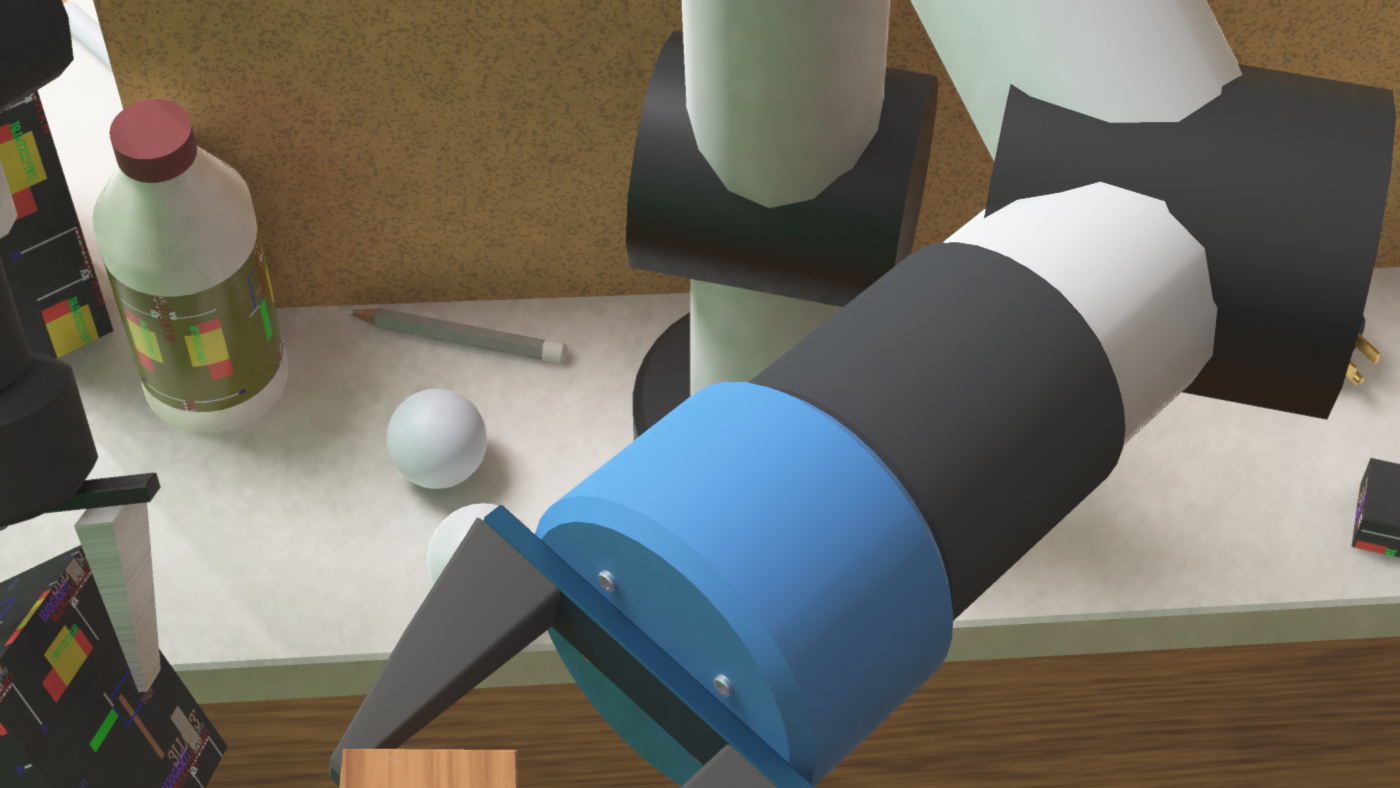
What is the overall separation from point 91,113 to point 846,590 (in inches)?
27.12

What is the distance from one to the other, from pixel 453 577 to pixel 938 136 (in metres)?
0.487

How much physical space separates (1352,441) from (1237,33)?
0.181 meters

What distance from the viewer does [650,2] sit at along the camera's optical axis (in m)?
0.894

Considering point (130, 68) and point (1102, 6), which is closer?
point (1102, 6)

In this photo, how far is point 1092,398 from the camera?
0.554m

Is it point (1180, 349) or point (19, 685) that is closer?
point (1180, 349)

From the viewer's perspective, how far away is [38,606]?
2.541 ft

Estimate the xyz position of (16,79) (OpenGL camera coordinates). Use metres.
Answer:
(-0.198, 0.091, -0.701)

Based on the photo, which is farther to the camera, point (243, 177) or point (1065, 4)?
point (243, 177)

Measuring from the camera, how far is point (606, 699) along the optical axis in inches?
21.54

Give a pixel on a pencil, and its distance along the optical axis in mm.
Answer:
(464, 334), 1009 mm

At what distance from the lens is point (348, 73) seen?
0.916 m

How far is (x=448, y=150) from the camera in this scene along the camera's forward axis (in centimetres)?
95.4

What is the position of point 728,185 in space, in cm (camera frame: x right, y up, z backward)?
(1.0, 7.0, -81.1)

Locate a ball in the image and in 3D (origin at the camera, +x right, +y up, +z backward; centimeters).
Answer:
(436, 438), at (-10.3, -1.7, -94.3)

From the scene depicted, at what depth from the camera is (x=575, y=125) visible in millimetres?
946

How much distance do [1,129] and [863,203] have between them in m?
0.333

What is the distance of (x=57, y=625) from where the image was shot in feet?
2.557
